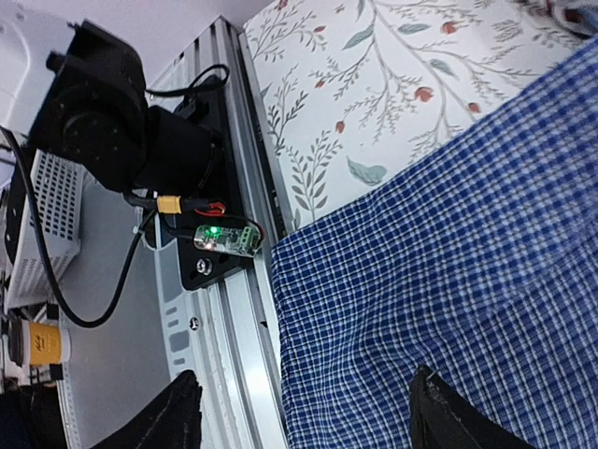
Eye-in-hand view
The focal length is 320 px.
Give me the depth of the spot at pixel (252, 299). Reply in plain English.
=> Roughly 8.1 inches.
distance camera the spot at pixel (215, 292)
Reply in plain English.
=> It's 8.9 inches away.
farther from camera: the spot at pixel (363, 263) or the spot at pixel (95, 268)? Reply in plain English.
=> The farther one is the spot at pixel (95, 268).
Along the viewing direction, how far away is the spot at pixel (102, 303)? Reply in plain English.
=> It's about 13.3 inches away.
